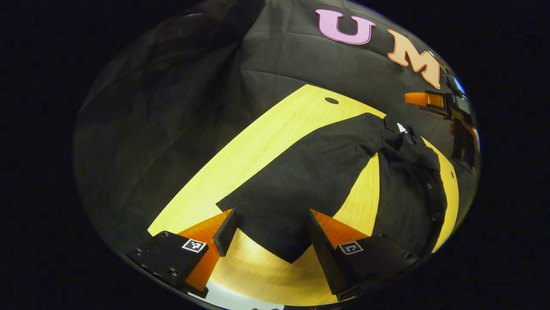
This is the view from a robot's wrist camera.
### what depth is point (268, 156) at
Measured from the camera, point (268, 156) is 22.2 centimetres away.

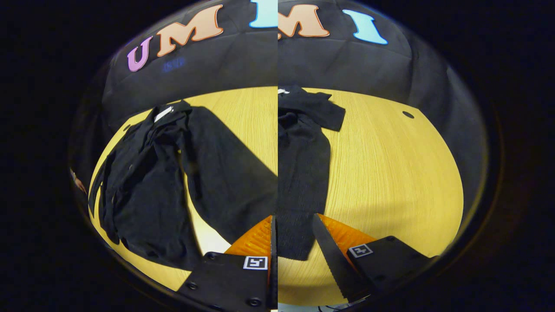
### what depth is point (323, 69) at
Measured from the camera, point (323, 69) is 47.1 centimetres away.

